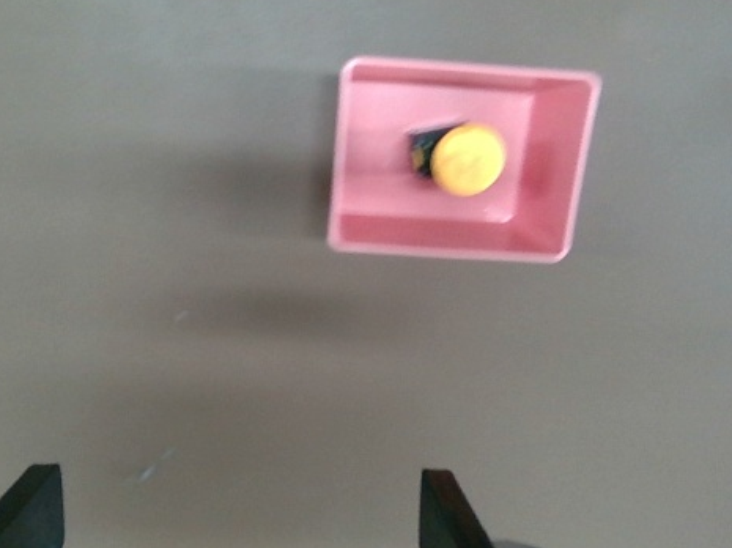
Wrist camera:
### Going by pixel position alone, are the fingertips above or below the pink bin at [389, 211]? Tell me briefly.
The fingertips appear below the pink bin at [389, 211] in the picture.

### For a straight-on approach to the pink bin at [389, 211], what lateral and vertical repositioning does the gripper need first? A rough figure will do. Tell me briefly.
Just 0.09m right and 0.06m up.

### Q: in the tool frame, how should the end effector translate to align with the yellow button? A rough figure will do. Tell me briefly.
0.11m right and 0.09m up, roughly.

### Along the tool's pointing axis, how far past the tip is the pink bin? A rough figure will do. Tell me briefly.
That'd be 0.27m.

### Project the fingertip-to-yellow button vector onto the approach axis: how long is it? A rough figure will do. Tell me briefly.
0.19m forward.

